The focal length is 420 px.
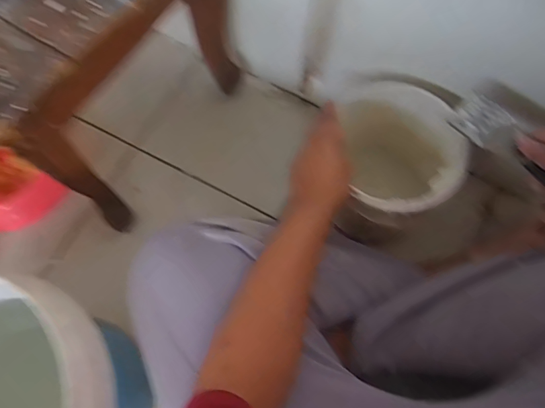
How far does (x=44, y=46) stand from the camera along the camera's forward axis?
398 millimetres

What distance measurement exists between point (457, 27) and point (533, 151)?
16.3cm

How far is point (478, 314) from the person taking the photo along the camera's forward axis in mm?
492

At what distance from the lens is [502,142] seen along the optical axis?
49.1 cm

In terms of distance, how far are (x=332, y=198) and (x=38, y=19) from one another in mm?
351

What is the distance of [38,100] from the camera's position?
0.380m

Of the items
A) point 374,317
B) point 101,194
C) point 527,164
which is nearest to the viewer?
point 527,164

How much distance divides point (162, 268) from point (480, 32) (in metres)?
0.432

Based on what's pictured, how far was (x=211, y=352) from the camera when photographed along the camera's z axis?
0.367 meters

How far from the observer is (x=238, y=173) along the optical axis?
87.1cm

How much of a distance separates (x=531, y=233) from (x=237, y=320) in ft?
1.426

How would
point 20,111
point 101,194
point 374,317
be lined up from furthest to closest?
1. point 101,194
2. point 374,317
3. point 20,111

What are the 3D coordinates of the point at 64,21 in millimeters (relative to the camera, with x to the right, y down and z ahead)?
(-206, -180, 408)

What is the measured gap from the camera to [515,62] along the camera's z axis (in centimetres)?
49.9

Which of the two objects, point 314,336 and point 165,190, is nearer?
point 314,336

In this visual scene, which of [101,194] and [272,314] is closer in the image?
[272,314]

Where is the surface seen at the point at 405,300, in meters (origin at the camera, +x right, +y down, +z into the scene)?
(0.166, 0.122, 0.533)

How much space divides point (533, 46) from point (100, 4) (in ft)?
1.504

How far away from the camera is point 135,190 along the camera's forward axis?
2.374ft

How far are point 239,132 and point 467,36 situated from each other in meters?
0.462

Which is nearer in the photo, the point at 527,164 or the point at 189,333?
the point at 189,333

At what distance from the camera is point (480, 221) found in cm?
69.6

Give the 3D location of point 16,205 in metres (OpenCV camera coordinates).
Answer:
(-0.449, 0.003, 0.720)
